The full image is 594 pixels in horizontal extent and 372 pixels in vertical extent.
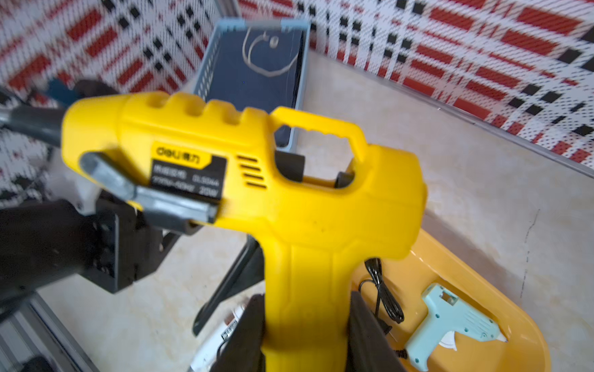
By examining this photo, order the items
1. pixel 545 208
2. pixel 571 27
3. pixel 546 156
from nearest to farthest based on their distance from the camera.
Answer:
pixel 571 27 < pixel 545 208 < pixel 546 156

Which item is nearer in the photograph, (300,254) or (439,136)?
(300,254)

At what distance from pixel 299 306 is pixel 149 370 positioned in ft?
1.475

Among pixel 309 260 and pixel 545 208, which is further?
pixel 545 208

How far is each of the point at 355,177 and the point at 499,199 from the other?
468 mm

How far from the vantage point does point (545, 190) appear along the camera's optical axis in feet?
1.292

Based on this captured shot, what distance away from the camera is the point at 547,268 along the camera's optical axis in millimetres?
353

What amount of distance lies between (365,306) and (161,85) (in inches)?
27.22

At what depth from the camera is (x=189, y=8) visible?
56.1 cm

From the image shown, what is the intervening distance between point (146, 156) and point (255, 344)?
2.39 inches

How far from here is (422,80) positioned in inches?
18.72

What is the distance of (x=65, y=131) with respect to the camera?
6.9 centimetres

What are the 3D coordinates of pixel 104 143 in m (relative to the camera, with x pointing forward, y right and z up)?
(0.067, -0.056, 0.012)

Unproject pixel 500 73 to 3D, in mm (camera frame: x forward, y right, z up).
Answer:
(379, 352, 181)

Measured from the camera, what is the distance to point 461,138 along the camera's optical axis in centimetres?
44.4

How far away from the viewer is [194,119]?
2.64 inches

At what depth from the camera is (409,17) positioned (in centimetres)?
38.7

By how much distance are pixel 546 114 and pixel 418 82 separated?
224 mm

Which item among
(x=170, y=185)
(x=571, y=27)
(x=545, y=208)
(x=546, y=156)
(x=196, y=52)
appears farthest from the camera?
(x=196, y=52)

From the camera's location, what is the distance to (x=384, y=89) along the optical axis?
1.646 ft

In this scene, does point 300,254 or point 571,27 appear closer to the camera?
point 300,254

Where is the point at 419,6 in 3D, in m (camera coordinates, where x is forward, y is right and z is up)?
(0.366, 0.203, 0.276)

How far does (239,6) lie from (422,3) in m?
0.451
